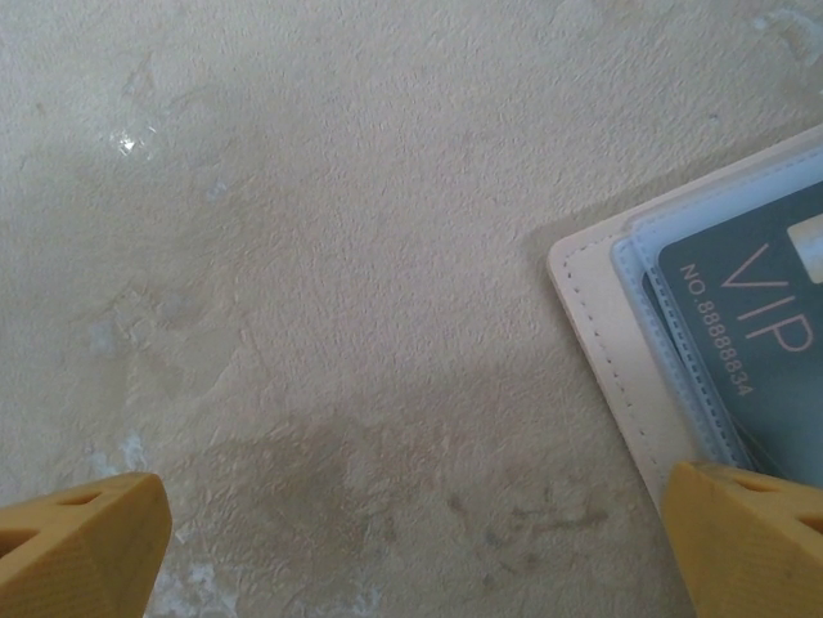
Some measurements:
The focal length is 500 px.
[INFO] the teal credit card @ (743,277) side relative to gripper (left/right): Right
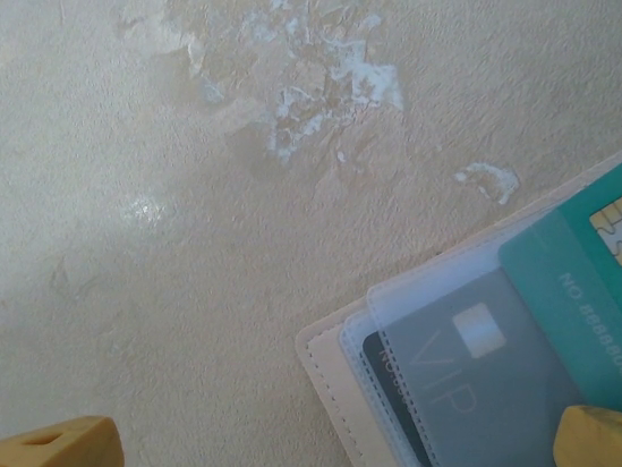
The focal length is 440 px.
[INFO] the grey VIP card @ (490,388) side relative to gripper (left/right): Right
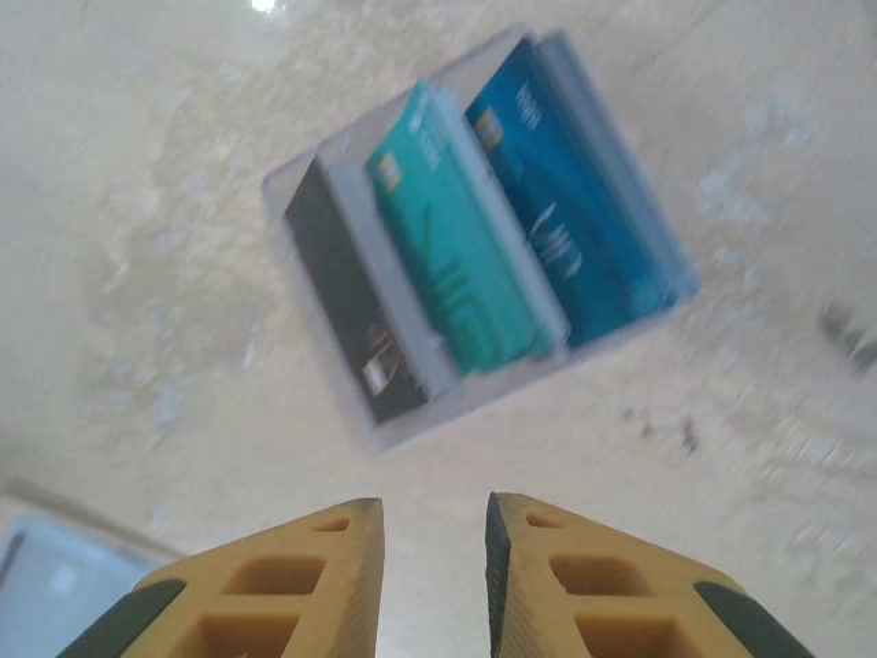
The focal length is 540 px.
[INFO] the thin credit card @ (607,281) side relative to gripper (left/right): Right
